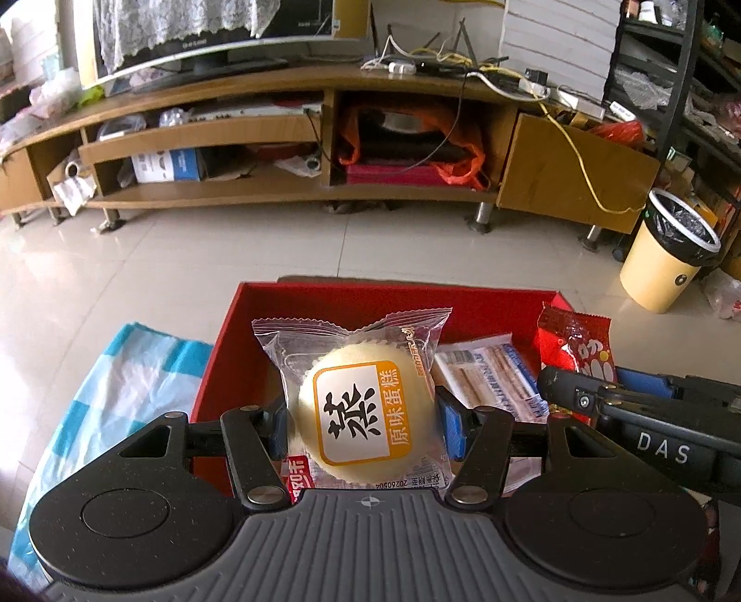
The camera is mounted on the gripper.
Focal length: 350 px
Is the right half of the image free of the part of the yellow bin seen at (652, 274)? -> No
Suppose a fan blew on the yellow bin seen at (652, 274) from the side that faces the centre of the picture. Which way would it get pushed, right or left? -> Right
